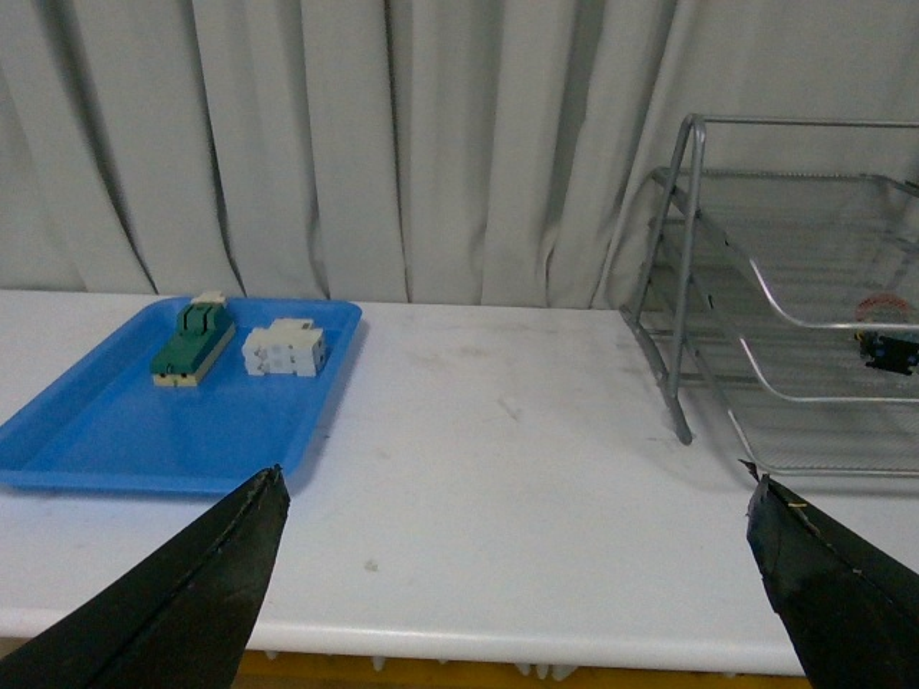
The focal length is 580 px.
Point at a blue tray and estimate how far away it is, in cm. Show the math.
Position in the image: (86, 452)
Opposite edges: (41, 394), (327, 399)
Size in the image = sqrt((327 - 41)**2 + (399 - 394)**2) = 286 px
Real size ~ 26.4 cm
Depth = focal length * real size / size in the image = 580 * 26.4 / 286 = 53.5 cm
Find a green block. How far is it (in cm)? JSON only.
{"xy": [191, 346], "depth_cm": 60.5}
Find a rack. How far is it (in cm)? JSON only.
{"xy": [688, 274], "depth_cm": 53.0}
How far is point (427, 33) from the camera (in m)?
0.567
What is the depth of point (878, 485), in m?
0.481
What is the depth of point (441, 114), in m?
0.618
